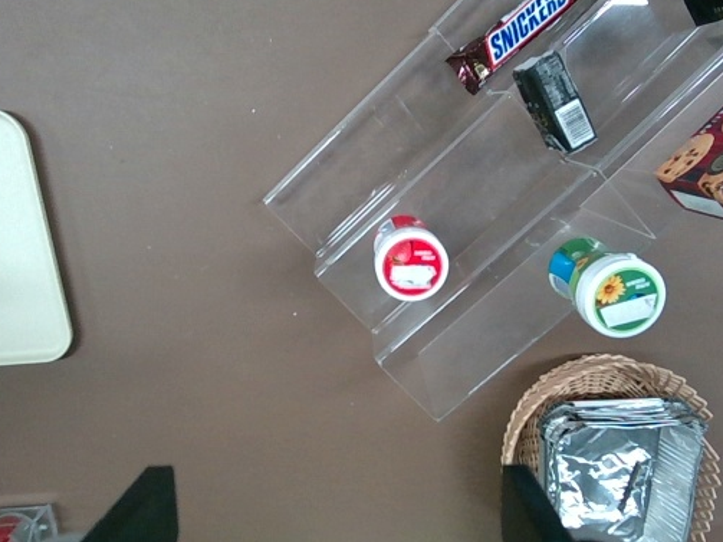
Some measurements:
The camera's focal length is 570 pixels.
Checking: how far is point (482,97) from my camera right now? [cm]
The camera is 54.4cm from point (482,97).
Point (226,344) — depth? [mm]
It's roughly 616mm from the lens.
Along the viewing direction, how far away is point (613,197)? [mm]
Around 554mm.
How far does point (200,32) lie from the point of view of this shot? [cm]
Around 53.0cm.
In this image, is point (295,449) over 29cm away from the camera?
yep
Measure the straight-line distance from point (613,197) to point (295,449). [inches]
That's roughly 17.1in.
